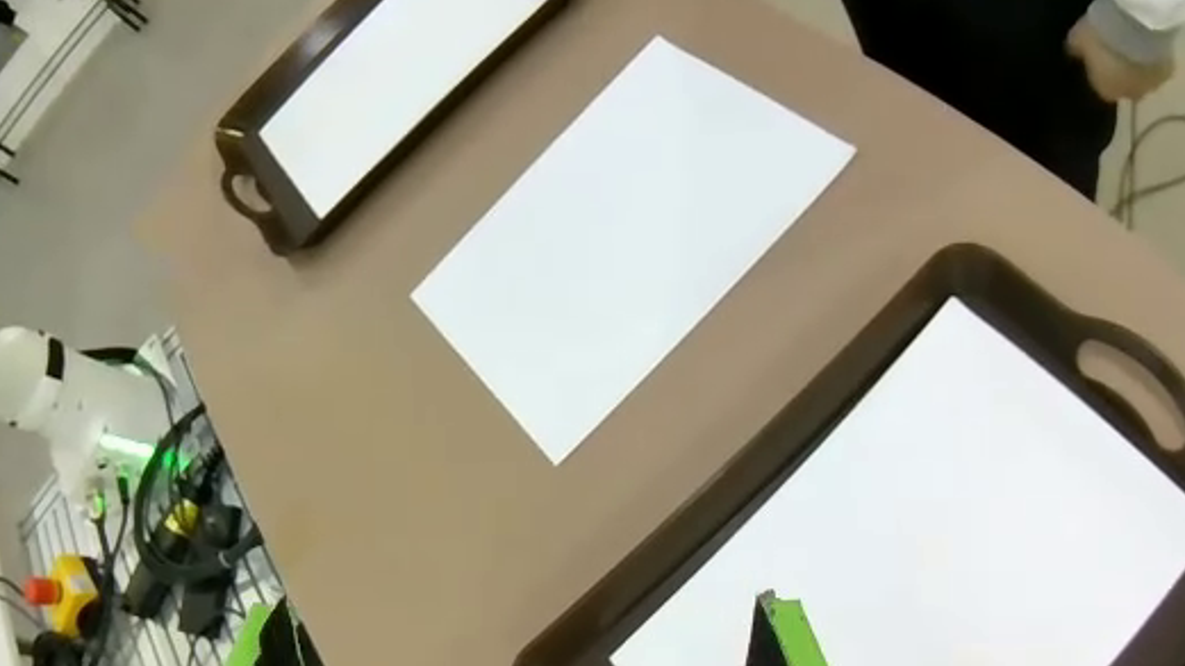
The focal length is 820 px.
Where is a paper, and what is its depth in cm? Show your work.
Location: (665, 192)
Edges: (484, 381), (756, 94)
Apparent size = √((756 - 484)² + (381 - 94)²) = 395 px
True size ≈ 29.4 cm
Distance = focal length × true size / apparent size = 820 × 29.4 / 395 = 61.0 cm
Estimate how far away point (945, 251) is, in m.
0.43
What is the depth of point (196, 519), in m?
0.87
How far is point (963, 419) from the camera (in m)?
0.41
